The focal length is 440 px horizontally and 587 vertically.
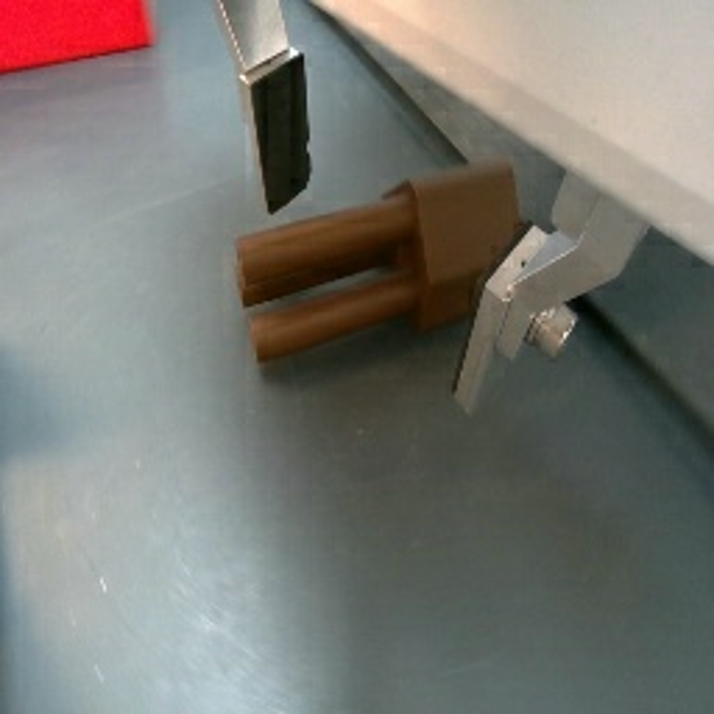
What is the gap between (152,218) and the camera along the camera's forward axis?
0.186 meters

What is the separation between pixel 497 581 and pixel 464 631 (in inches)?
0.60

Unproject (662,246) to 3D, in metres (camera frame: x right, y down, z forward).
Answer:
(0.114, -0.030, 0.156)

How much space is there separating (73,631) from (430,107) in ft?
0.725

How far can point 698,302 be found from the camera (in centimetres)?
14.8

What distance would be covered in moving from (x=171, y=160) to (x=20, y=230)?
0.066m

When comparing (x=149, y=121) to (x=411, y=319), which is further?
(x=149, y=121)

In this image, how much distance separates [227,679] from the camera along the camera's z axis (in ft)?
0.352

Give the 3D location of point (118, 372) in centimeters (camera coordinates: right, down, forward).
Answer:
(-7.9, 0.4, 14.8)

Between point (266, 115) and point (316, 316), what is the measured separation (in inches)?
1.94

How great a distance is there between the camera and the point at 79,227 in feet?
0.593

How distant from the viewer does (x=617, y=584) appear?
0.125m

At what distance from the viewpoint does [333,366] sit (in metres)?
0.155

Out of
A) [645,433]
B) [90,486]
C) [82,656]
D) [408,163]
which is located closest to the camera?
[82,656]

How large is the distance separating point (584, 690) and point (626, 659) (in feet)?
0.047

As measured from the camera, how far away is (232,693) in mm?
106

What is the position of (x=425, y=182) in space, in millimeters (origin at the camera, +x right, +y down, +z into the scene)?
(26, -44, 147)

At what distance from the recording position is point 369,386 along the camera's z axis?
15.2cm

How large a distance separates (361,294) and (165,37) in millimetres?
212

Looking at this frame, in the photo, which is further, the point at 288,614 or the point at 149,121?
the point at 149,121

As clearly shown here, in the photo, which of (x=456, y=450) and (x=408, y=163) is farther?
(x=408, y=163)

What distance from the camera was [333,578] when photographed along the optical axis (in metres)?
0.121

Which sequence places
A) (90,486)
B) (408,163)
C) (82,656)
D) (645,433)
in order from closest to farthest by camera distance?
(82,656) < (90,486) < (645,433) < (408,163)
